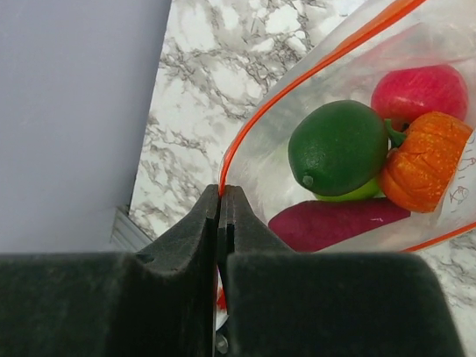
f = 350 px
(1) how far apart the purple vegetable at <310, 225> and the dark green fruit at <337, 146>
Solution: Around 0.077 meters.
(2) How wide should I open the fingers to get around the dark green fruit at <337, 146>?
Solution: Around 0.071 meters, I'd say.
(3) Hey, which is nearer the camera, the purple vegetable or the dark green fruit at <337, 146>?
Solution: The dark green fruit is closer.
